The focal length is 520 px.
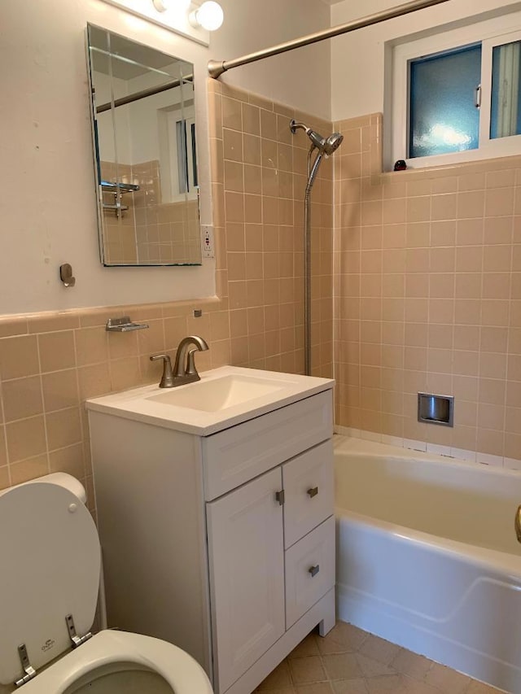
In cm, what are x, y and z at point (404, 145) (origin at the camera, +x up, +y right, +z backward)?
(95, 68, -244)

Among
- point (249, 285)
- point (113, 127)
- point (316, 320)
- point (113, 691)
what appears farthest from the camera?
point (316, 320)

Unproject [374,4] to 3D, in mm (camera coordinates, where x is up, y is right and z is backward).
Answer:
(1558, 516, -2350)

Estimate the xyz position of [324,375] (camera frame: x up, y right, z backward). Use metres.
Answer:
(-0.14, 0.32, -2.62)

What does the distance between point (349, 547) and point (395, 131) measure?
1865 mm

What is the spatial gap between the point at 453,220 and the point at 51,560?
196cm

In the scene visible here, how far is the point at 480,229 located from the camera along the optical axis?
2.16 meters

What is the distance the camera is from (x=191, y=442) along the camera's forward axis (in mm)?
1281

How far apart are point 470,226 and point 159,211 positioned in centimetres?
131

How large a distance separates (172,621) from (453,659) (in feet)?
3.02

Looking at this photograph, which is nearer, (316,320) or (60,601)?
(60,601)

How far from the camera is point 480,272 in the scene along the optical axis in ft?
7.17

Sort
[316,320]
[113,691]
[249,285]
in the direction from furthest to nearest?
[316,320] > [249,285] > [113,691]

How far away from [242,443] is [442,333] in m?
1.32

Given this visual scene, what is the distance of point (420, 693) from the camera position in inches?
61.2

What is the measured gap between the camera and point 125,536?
1.50 metres

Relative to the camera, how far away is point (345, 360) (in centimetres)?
265

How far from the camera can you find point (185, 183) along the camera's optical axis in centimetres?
181

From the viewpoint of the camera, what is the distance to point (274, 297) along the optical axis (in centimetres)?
224

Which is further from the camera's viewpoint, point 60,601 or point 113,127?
point 113,127

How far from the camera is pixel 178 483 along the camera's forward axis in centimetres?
133

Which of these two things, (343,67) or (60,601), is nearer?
(60,601)

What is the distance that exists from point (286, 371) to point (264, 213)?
700 mm
